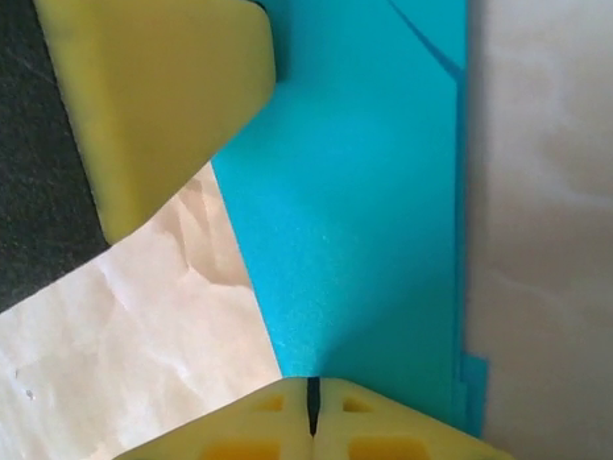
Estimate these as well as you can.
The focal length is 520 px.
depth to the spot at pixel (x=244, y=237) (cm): 10.2
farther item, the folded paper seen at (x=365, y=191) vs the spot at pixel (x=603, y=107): folded paper seen at (x=365, y=191)
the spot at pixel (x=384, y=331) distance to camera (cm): 8.5
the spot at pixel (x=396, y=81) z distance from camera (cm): 7.5
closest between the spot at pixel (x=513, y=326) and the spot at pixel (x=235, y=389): spot at pixel (x=513, y=326)
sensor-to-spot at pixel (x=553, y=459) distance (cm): 7.3
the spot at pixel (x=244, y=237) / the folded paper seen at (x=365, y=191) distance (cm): 3.0
